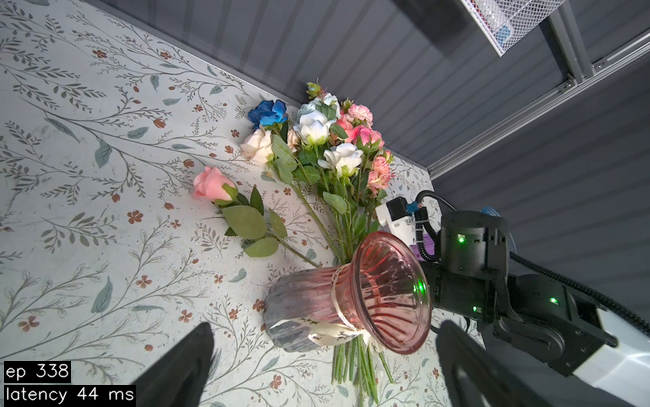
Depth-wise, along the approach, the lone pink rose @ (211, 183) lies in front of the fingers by 23.9 centimetres.
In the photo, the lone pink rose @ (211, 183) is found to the left of the gripper.
